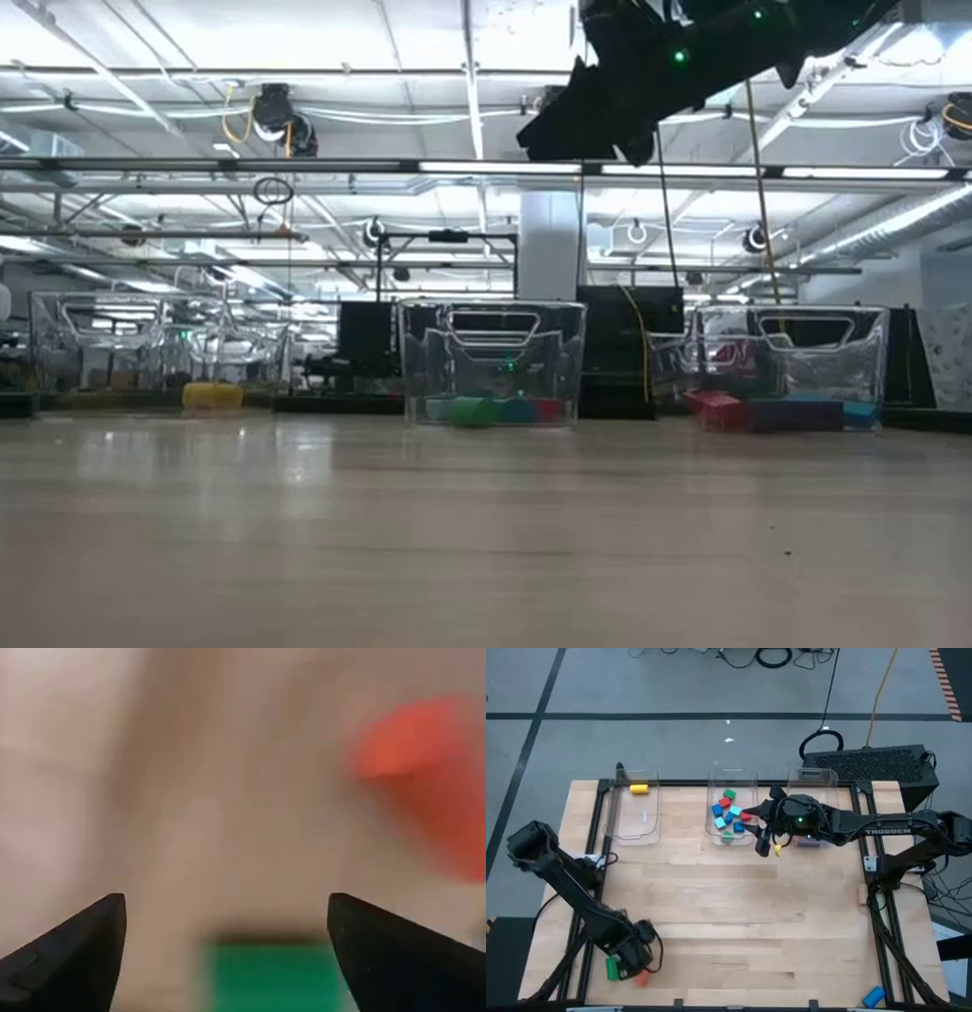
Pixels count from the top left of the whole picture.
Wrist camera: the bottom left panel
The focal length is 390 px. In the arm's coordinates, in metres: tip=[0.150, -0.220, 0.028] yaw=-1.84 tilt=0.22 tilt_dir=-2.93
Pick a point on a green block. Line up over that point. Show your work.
Green block: at (273, 978)
Where the gripper would land: (206, 852)
Gap right in the picture ≈ 0.025 m
Gap up in the picture ≈ -0.048 m
Picture right, in the arm's axes = (cos(yaw), sin(yaw)) = (cos(-1.84), sin(-1.84)) = (-0.266, -0.964)
Picture up, in the arm's axes = (-sin(yaw), cos(yaw)) = (0.964, -0.266)
Move = gap right × picture right + gap up × picture up = 0.025 × (-0.266, -0.964) + (-0.048) × (0.964, -0.266) = (-0.053, -0.011) m
Target = tip + move = (0.150, -0.220) + (-0.053, -0.011) = (0.097, -0.231) m
Distance to move = √((-0.053)² + (-0.011)²) = 0.054 m
Lined up before the move (within 0.02 m)? 0.054 ≥ 0.02, so no
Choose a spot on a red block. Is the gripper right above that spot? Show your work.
Red block: at (443, 777)
Where the gripper would land: (206, 852)
Gap right in the picture ≈ 0.077 m
Gap up in the picture ≈ 0.026 m
Picture right, in the arm's axes = (cos(yaw), sin(yaw)) = (cos(-1.84), sin(-1.84)) = (-0.266, -0.964)
Picture up, in the arm's axes = (-sin(yaw), cos(yaw)) = (0.964, -0.266)
Move = gap right × picture right + gap up × picture up = 0.077 × (-0.266, -0.964) + 0.026 × (0.964, -0.266) = (0.005, -0.081) m
Target = tip + move = (0.150, -0.220) + (0.005, -0.081) = (0.155, -0.301) m
Distance to move = √(0.005² + (-0.081)²) = 0.081 m
Lined up (within 0.02 m)? 0.081 ≥ 0.02, so no
